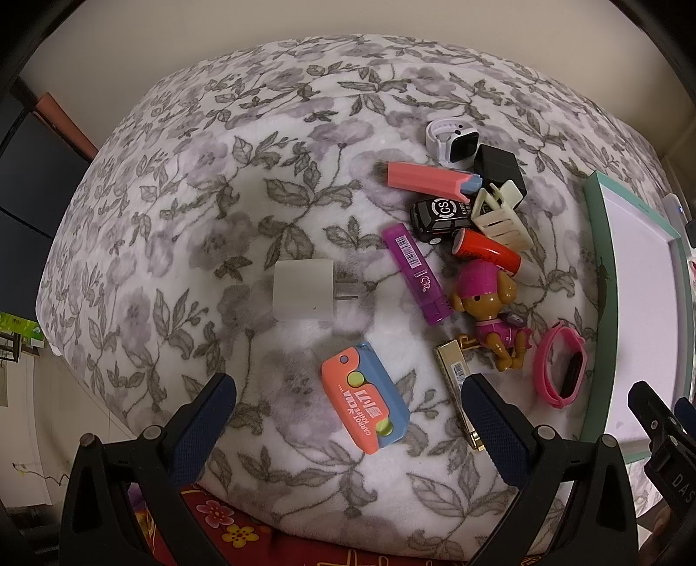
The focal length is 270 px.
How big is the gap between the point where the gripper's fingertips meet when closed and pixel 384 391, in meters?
0.046

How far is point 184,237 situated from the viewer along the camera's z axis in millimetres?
231

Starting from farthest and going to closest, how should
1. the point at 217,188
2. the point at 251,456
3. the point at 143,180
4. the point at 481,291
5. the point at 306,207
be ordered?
the point at 143,180
the point at 217,188
the point at 306,207
the point at 251,456
the point at 481,291

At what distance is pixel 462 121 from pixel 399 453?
30.4 cm

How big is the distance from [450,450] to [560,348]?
0.399 feet

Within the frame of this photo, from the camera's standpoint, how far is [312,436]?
17.5cm

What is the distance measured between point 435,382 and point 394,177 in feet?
0.507

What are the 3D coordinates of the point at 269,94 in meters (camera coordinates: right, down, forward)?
(-0.107, -0.282, 0.278)

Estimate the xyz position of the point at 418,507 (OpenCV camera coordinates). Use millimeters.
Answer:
(54, 156, 150)

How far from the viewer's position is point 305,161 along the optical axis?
23.4cm

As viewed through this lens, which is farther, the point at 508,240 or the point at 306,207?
the point at 306,207

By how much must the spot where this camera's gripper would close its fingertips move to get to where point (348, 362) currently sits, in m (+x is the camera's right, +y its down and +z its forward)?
(0.001, 0.006, 0.036)

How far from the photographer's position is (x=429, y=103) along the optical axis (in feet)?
0.783

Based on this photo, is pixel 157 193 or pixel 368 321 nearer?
pixel 368 321

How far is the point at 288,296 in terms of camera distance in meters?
0.175

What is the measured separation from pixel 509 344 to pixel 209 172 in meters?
0.331

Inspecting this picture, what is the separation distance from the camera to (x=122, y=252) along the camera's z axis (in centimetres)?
24.4

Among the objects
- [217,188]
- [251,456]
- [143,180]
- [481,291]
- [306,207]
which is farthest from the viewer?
[143,180]

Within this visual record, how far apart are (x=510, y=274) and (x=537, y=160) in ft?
0.528

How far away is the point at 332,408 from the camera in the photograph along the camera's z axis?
0.179 meters

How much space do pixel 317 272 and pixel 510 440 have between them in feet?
0.484

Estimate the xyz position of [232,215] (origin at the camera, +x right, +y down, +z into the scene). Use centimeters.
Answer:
(-10.9, -7.9, 22.9)

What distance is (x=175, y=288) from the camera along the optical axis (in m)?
0.218

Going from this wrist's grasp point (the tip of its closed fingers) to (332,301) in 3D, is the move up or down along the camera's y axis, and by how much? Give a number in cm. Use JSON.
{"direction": "up", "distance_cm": 3.3}

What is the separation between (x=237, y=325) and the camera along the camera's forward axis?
0.202 metres

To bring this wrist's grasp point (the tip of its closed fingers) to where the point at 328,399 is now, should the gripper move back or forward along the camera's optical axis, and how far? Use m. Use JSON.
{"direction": "forward", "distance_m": 0.050}

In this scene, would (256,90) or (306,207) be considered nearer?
(306,207)
